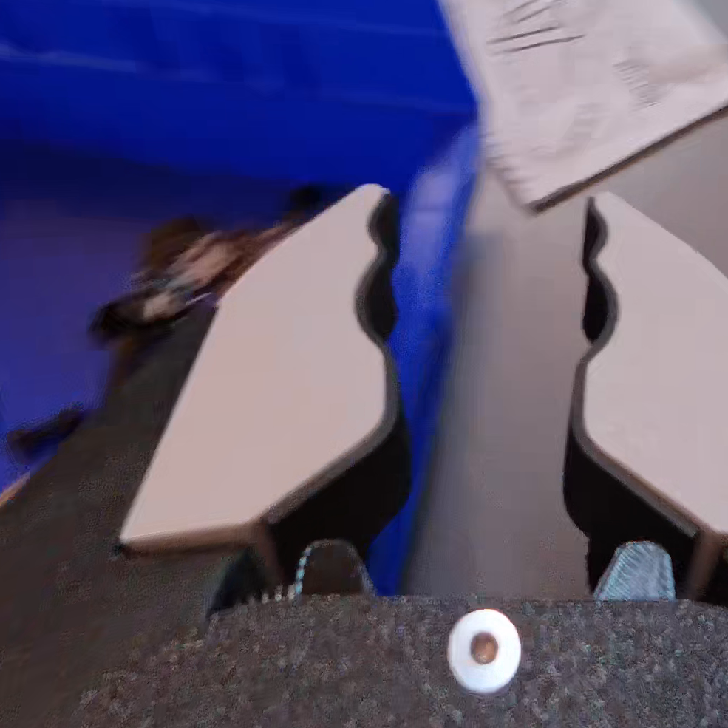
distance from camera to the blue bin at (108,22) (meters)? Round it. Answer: 0.18 meters
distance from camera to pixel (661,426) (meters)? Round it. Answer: 0.07 meters
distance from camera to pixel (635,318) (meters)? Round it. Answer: 0.08 meters
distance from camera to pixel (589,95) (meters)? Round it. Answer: 0.20 meters
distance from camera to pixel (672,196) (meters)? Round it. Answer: 0.19 meters
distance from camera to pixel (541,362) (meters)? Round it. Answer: 0.19 meters
